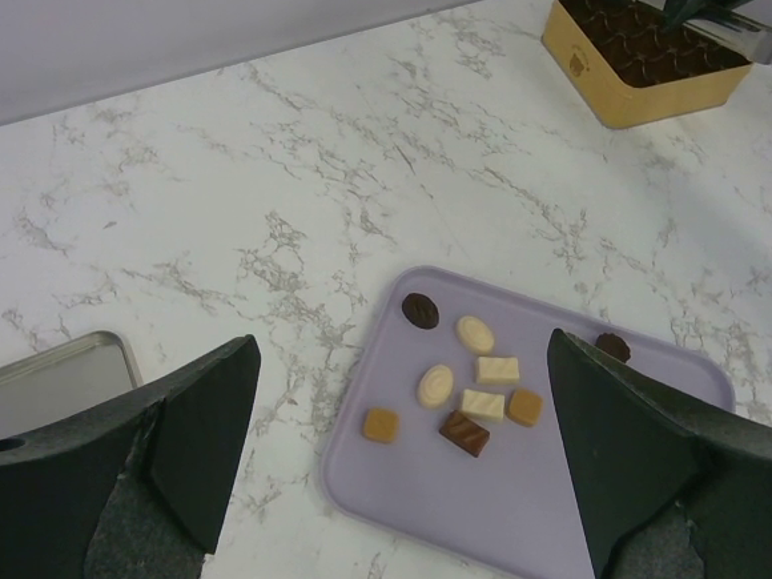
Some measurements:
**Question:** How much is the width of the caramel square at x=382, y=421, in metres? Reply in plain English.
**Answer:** About 0.026m, judging by the image.

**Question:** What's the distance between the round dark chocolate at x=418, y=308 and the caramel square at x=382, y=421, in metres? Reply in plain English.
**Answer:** Roughly 0.103m in a straight line.

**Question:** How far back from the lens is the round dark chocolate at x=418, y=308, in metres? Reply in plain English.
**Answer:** The camera is 0.455m from the round dark chocolate at x=418, y=308.

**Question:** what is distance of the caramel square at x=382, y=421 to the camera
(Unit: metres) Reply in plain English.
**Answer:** It's 0.406m away.

